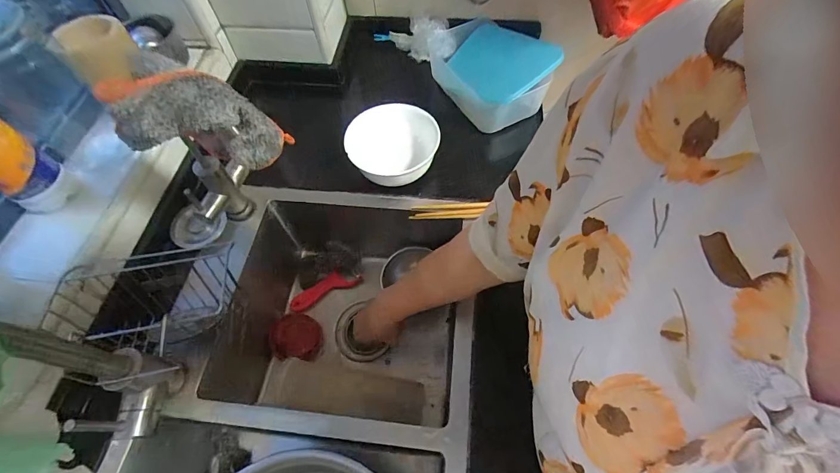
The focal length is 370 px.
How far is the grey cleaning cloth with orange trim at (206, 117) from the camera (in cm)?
35.3
